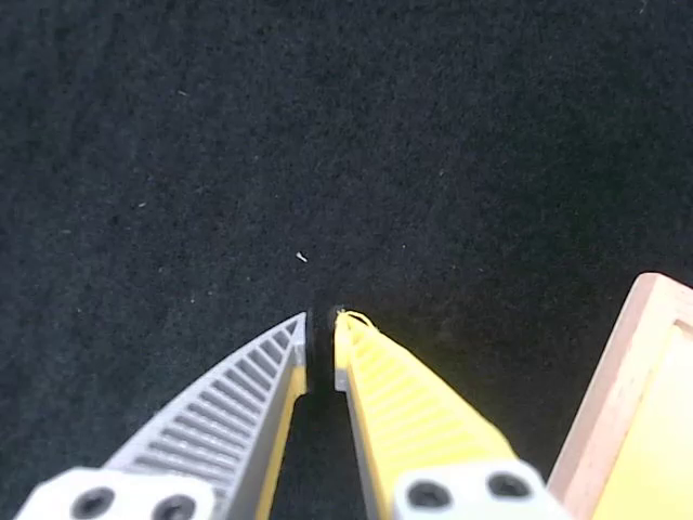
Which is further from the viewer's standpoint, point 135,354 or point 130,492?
point 135,354

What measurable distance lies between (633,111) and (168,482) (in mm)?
155

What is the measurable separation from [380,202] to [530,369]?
6.4cm

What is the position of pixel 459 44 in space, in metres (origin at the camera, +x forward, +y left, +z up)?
(0.143, -0.036, 0.060)

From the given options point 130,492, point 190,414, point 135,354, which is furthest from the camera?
point 135,354

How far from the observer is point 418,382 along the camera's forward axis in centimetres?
10.1

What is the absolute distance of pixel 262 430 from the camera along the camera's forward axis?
0.290 ft

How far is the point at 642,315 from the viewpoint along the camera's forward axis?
13.5cm

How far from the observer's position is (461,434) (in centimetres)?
8.6

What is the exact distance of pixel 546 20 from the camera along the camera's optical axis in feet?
0.476

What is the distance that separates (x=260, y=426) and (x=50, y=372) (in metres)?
0.075

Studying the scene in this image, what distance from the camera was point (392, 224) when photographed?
0.455ft

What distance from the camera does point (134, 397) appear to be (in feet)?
0.431

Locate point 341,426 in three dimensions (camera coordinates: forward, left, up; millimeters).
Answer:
(135, -2, -47)

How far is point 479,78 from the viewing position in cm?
14.3

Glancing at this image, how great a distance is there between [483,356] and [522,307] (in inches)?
0.71

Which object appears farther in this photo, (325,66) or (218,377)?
(325,66)

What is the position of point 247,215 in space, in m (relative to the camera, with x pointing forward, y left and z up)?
(0.136, 0.024, 0.011)

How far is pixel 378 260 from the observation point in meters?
0.138

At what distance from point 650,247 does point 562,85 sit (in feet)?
0.177

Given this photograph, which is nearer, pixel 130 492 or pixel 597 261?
pixel 130 492

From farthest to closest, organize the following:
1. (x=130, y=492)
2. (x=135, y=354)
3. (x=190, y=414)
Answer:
1. (x=135, y=354)
2. (x=190, y=414)
3. (x=130, y=492)
